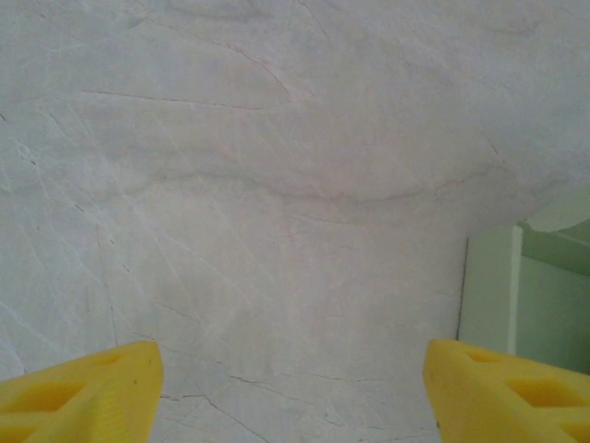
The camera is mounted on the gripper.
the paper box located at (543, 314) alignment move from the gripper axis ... 17.5 centimeters to the right / 9.3 centimeters down
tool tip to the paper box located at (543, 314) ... 23.6 centimeters
